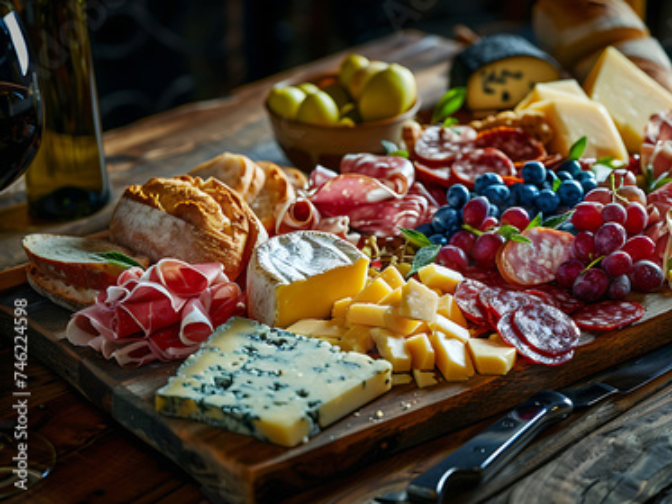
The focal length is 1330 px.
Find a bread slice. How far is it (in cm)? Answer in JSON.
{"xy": [72, 267], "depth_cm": 87.3}
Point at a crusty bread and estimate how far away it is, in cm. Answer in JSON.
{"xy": [188, 222], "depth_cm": 88.5}
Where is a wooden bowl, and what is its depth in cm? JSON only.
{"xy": [336, 137], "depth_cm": 108.3}
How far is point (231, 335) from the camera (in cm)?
81.3
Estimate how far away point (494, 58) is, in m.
1.21
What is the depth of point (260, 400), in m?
0.76
